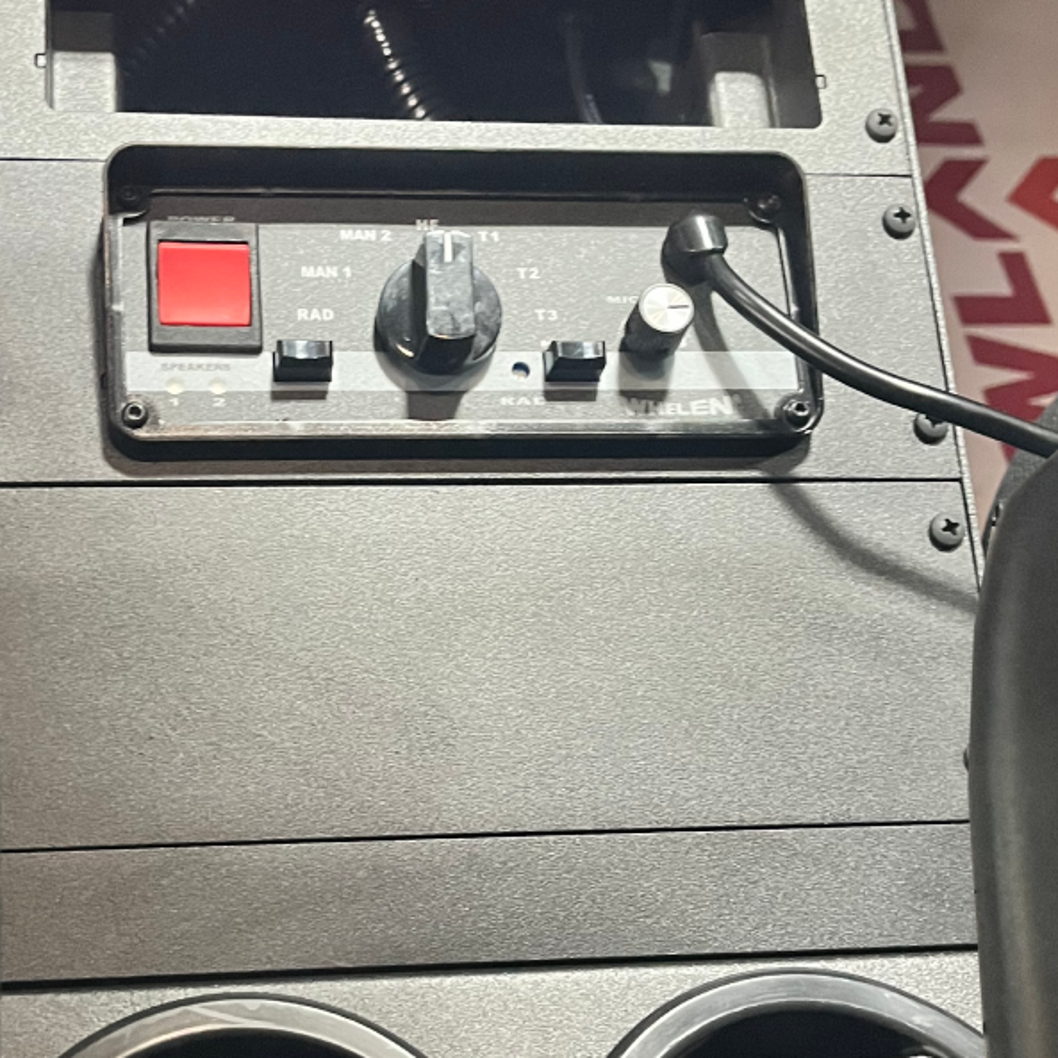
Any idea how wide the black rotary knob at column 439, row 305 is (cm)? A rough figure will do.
about 3 cm
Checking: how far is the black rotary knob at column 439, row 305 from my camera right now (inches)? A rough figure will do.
about 21 in
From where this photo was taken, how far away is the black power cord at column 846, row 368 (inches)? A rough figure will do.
about 22 in
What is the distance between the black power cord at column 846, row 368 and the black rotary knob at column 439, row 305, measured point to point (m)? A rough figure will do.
about 0.09 m
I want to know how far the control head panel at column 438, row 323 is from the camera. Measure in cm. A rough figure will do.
about 53 cm
